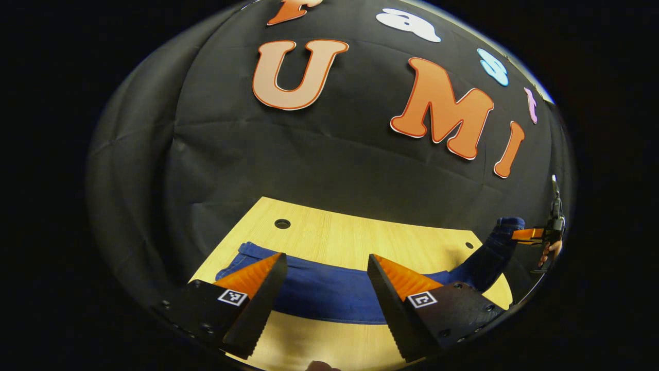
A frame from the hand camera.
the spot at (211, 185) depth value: 512 mm.
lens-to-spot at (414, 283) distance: 86 mm.
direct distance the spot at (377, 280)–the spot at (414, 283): 35 mm.
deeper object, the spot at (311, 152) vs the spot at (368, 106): The spot at (311, 152).
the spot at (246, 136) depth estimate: 451 mm.
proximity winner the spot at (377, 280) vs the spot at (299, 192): The spot at (377, 280).
